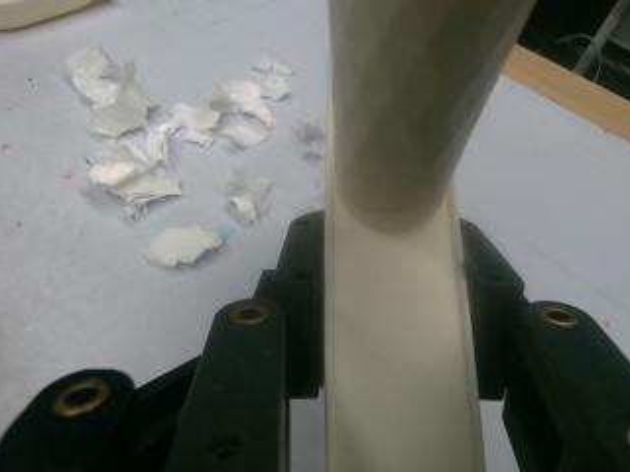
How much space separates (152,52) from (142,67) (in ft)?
0.07

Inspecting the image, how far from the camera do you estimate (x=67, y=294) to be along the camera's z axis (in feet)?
0.67

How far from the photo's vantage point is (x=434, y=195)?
0.09m

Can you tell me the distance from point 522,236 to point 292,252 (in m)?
0.20

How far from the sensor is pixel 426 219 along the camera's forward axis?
0.296 feet

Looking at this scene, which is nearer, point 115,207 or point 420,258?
point 420,258

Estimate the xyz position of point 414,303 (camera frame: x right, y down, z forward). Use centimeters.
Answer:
(1.9, 1.3, 8.1)

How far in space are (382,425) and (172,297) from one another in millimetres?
157

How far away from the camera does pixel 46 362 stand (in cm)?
18.5

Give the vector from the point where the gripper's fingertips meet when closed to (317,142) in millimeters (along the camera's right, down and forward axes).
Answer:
(-15, -67, 165)

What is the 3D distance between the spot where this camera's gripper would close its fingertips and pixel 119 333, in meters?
0.14

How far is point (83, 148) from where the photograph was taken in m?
0.26

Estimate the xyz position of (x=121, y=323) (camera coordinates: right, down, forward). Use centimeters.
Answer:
(-8.6, 3.9, 19.7)

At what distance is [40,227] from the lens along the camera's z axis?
0.22 metres

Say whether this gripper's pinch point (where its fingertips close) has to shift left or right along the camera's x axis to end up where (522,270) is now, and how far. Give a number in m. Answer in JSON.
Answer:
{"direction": "right", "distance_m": 0.099}

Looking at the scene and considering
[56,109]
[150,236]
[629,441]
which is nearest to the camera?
[629,441]

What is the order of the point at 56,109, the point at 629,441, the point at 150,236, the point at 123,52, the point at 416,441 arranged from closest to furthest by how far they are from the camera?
the point at 629,441, the point at 416,441, the point at 150,236, the point at 56,109, the point at 123,52

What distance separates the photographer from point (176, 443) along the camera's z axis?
0.05 m

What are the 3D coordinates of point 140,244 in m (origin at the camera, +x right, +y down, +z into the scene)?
(-0.087, 0.004, 0.222)

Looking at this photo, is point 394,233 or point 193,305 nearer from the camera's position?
point 394,233

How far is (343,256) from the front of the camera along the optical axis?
8.7 centimetres

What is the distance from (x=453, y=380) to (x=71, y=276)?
19.4 cm

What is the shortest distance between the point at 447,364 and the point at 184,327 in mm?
150

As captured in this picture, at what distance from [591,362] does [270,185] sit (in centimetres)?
21.1

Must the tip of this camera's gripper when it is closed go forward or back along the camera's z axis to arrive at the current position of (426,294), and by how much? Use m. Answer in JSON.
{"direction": "back", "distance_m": 0.030}

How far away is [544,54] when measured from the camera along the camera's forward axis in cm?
151.3

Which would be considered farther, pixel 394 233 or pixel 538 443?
pixel 394 233
